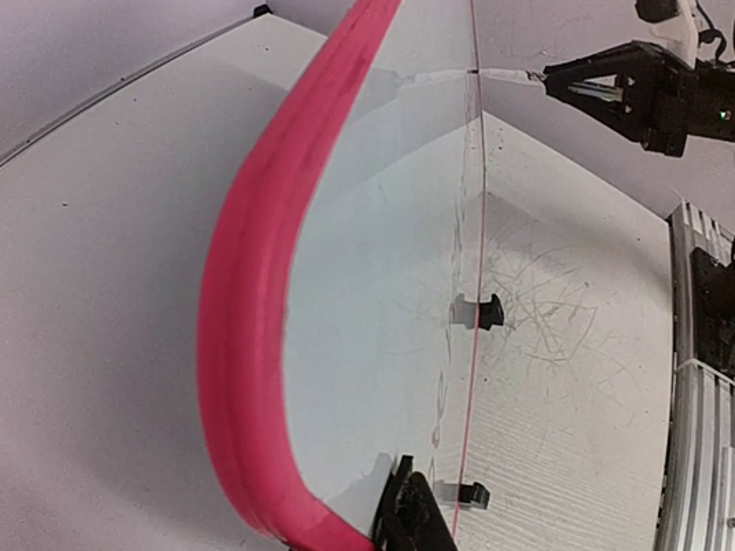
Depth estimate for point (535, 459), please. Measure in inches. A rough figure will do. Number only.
13
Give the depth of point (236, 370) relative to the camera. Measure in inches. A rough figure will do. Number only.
2
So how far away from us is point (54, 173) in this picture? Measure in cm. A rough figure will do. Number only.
38
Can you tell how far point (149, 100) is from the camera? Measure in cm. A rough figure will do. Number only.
47
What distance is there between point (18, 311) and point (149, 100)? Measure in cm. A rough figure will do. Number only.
29
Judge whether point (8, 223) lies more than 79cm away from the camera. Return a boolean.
false
